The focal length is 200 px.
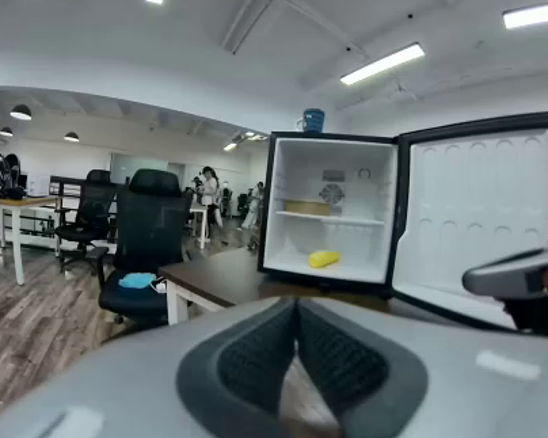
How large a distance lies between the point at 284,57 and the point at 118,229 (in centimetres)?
340.7

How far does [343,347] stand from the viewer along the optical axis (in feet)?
0.239

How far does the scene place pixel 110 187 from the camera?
2.240m

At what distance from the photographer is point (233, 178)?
5.233m

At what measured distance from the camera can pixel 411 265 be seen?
1.498ft

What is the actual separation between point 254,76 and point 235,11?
1.164 metres

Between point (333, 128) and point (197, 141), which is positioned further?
point (197, 141)

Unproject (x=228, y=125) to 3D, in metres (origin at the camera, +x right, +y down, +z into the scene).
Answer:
(-0.754, -1.501, 3.073)

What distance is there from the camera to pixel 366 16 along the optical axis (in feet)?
5.320

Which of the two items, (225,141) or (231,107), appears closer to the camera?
(231,107)

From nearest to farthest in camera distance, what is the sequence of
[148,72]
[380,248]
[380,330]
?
[380,330] → [380,248] → [148,72]

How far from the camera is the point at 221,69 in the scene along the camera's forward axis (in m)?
2.758

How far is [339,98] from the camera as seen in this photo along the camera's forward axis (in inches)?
142.16

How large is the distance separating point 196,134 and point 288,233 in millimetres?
4741

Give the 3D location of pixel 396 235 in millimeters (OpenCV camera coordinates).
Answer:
(332, 50, 502)

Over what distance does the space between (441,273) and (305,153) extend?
0.575 metres

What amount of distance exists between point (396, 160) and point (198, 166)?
16.157ft

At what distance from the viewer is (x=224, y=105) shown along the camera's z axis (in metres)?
2.923

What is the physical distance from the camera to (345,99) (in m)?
3.632

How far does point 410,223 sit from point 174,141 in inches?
199.95

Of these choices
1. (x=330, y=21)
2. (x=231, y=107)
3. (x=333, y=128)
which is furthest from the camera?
(x=333, y=128)

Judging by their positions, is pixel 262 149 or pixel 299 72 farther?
pixel 262 149

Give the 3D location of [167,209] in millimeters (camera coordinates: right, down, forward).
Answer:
(-744, -56, 1356)
